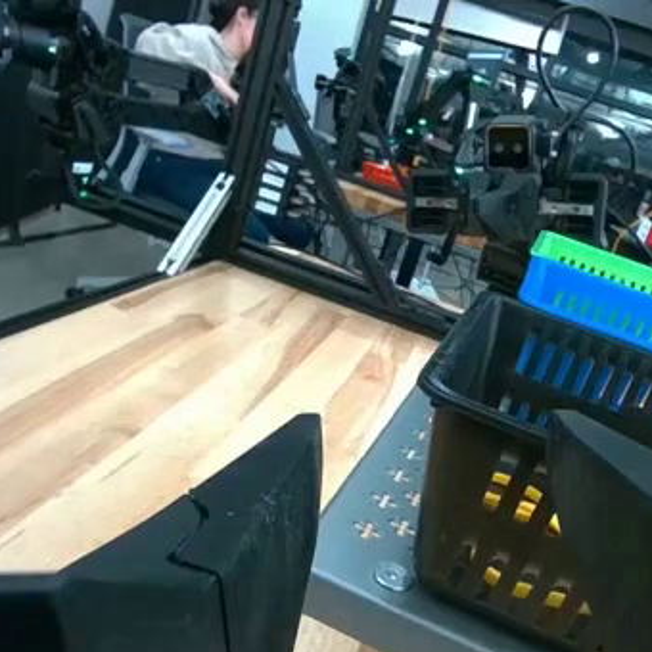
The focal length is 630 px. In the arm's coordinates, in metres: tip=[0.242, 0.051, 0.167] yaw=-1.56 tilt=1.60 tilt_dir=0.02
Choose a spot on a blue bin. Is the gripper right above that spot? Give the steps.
Blue bin: pixel (608, 307)
Where the gripper would land: below the image
Offset right in the image ≈ 0.103 m
Offset up in the image ≈ 0.205 m
Image right, in the arm's axes = (cos(yaw), sin(yaw)) = (cos(-1.56), sin(-1.56)) = (0.011, -1.000)
Image up, in the arm's axes = (-sin(yaw), cos(yaw)) = (1.000, 0.011)
Move = offset right * image right + offset up * image up = 0.103 * (0.011, -1.000) + 0.205 * (1.000, 0.011) = (0.206, -0.101) m
New position = tip + move = (0.242, 0.051) + (0.206, -0.101) = (0.448, -0.050) m
Distance to move = sqrt(0.206^2 + (-0.101)^2) = 0.229 m
Lined up (within 0.02 m)? 0.229 >= 0.02, so no
